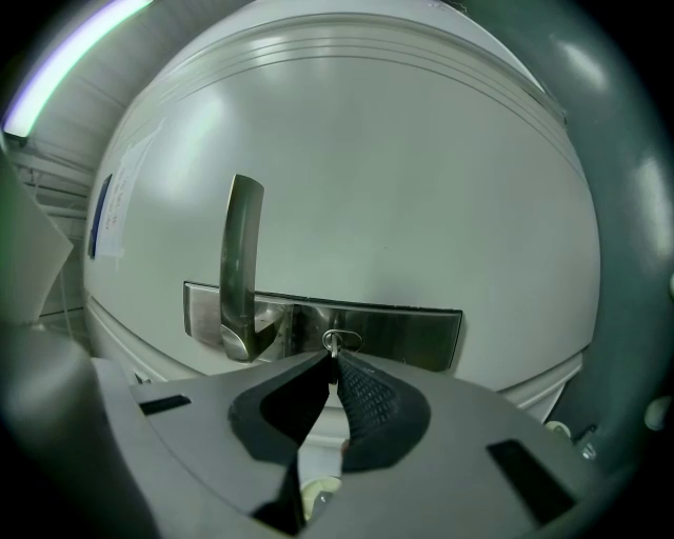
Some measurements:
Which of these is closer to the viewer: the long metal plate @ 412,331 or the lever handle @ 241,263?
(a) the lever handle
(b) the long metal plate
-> a
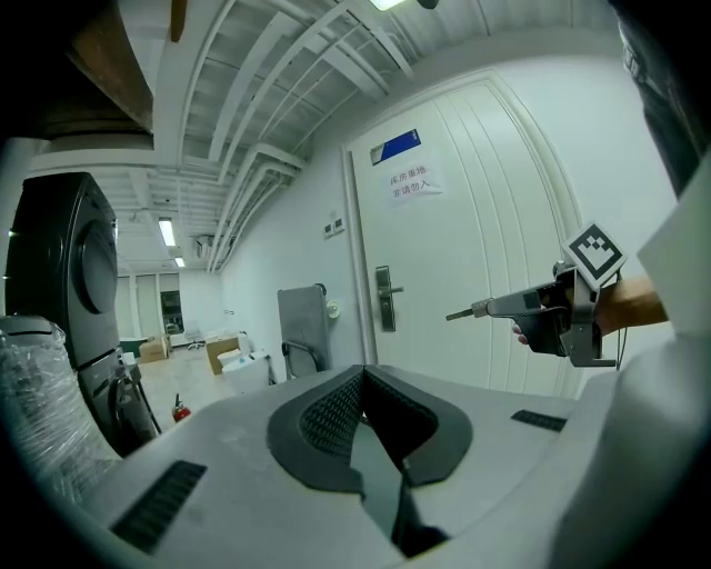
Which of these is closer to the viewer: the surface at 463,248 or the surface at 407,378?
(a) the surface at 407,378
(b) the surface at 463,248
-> a
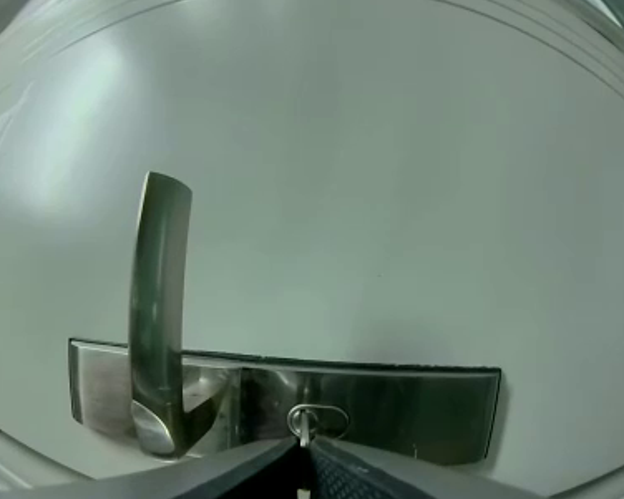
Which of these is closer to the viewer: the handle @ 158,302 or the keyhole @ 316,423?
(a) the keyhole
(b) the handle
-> b
